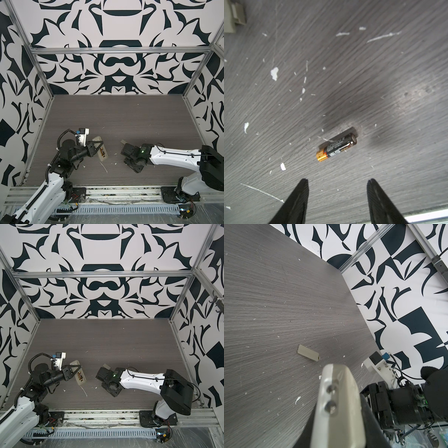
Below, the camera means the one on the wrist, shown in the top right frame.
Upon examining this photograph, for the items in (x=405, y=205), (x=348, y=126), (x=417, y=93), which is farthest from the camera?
(x=405, y=205)

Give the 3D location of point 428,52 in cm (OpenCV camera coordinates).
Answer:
(6.0, -3.6, 8.0)

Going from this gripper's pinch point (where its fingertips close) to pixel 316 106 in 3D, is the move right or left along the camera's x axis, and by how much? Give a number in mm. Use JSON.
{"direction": "left", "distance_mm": 19}

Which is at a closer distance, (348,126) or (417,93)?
(417,93)

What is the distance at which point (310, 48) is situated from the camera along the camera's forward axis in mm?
96

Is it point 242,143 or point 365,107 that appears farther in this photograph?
point 242,143

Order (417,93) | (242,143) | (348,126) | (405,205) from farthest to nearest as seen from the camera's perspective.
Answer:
1. (242,143)
2. (405,205)
3. (348,126)
4. (417,93)

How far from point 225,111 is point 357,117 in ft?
0.477

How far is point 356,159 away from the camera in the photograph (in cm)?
12.6

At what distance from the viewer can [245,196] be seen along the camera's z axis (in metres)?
0.206

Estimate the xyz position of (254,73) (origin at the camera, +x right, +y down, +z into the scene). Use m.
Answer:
(-0.074, -0.033, 0.115)

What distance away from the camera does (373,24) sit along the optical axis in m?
0.081

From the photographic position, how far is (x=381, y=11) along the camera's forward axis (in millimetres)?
78

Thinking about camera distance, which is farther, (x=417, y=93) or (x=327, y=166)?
(x=327, y=166)

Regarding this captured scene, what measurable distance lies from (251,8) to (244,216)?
313 millimetres

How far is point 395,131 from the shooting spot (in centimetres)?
10.5

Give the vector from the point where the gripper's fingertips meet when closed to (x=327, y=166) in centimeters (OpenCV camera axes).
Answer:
(-1.1, 0.5, 4.5)

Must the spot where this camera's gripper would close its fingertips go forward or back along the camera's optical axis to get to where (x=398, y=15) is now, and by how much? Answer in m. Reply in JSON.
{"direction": "back", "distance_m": 0.017}

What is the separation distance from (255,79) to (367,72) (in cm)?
10.0

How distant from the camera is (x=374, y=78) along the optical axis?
93 mm

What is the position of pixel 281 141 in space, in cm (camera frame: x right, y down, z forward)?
(-5.9, 3.0, 13.9)

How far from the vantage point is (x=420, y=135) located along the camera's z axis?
0.101 meters

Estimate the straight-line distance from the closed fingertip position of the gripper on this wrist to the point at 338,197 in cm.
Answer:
7.7

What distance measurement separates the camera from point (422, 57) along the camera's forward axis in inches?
3.21

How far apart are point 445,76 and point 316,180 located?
156 millimetres

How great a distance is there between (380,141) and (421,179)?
5.5 centimetres
